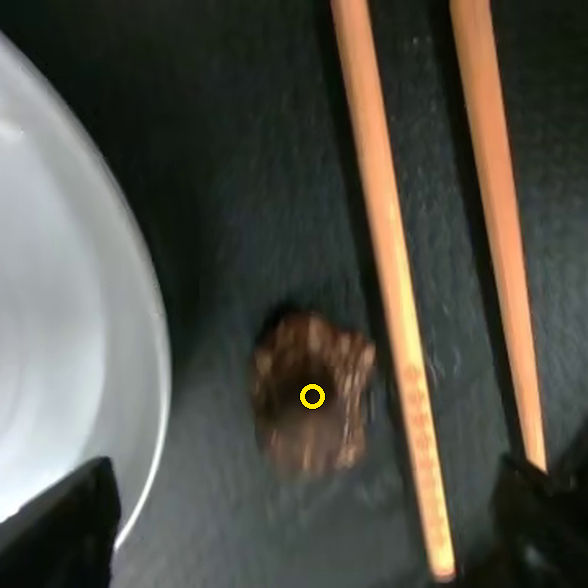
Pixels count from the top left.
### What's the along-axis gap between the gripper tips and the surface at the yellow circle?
4.4 cm

